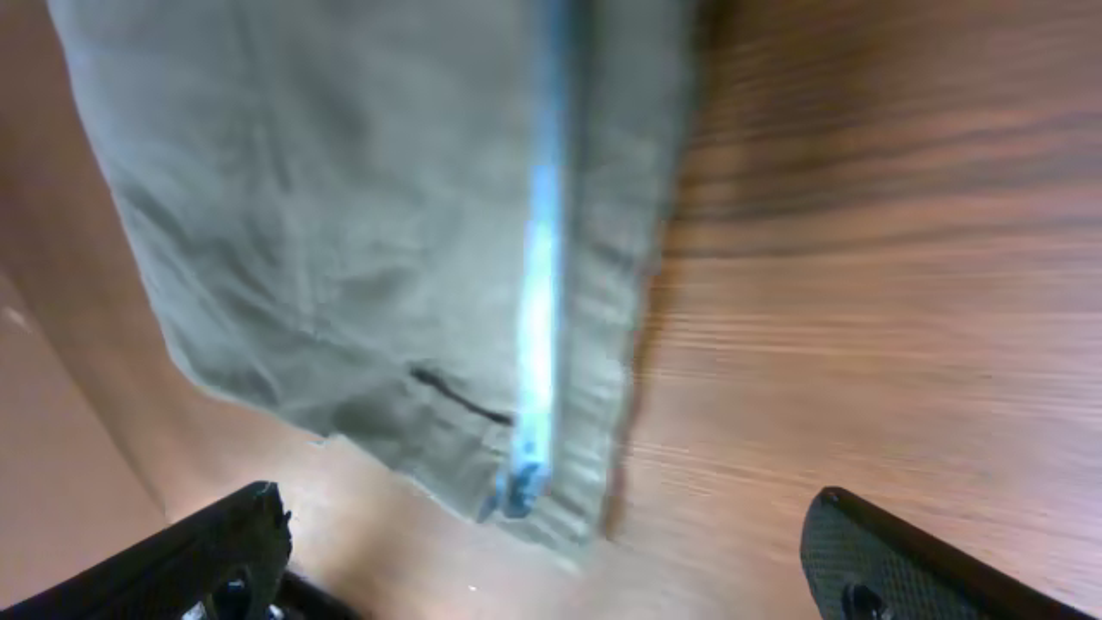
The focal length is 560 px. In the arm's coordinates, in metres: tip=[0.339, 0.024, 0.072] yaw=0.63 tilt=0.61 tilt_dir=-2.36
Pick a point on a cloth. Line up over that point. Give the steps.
Cloth: at (307, 128)
Spot straight below the gripper: (721, 309)
Gap right in the image ≈ -0.172 m
Gap up in the image ≈ 0.030 m
Image right, in the arm's axes = (cos(yaw), sin(yaw)) = (cos(0.63), sin(0.63)) = (0.808, 0.589)
Image up, in the arm's axes = (-sin(yaw), cos(yaw)) = (-0.589, 0.808)
Move = gap right × image right + gap up × image up = -0.172 × (0.808, 0.589) + 0.030 × (-0.589, 0.808) = (-0.157, -0.077) m
Goal = tip + move = (0.339, 0.024) + (-0.157, -0.077) = (0.182, -0.053) m
Length of the move = √((-0.157)² + (-0.077)²) = 0.175 m
Already lined up (within 0.02 m)? 0.175 ≥ 0.02, so no
